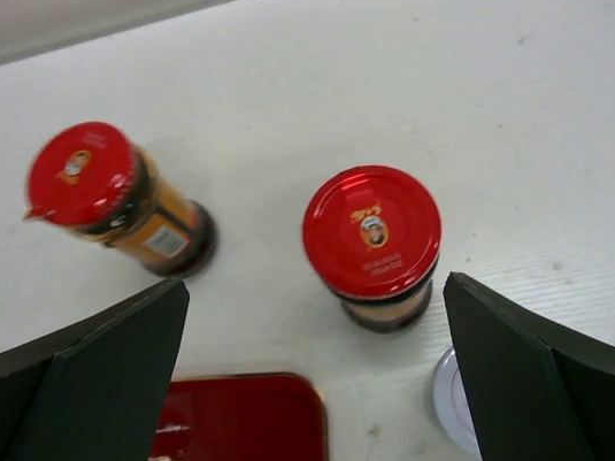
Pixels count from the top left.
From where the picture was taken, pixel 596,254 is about 31 centimetres away.
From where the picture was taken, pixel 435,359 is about 31 centimetres away.
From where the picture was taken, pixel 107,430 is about 10 centimetres away.
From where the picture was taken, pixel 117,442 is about 10 centimetres away.
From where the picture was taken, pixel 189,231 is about 33 centimetres away.
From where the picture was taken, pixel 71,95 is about 47 centimetres away.
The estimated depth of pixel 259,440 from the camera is 31 centimetres.
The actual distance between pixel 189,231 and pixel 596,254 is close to 29 centimetres.
